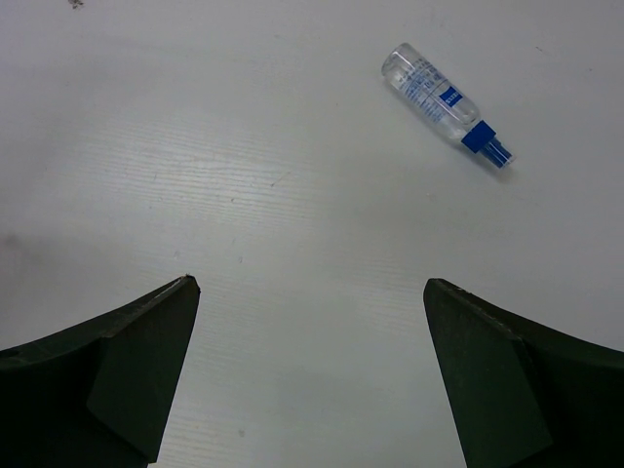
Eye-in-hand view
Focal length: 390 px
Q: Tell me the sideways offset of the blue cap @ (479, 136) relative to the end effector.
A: 13.2 cm right to line up with the blue cap @ (479, 136).
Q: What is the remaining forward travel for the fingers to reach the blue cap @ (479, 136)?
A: The blue cap @ (479, 136): 17.1 cm.
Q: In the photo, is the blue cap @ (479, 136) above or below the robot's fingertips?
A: The blue cap @ (479, 136) appears above the robot's fingertips in the photo.
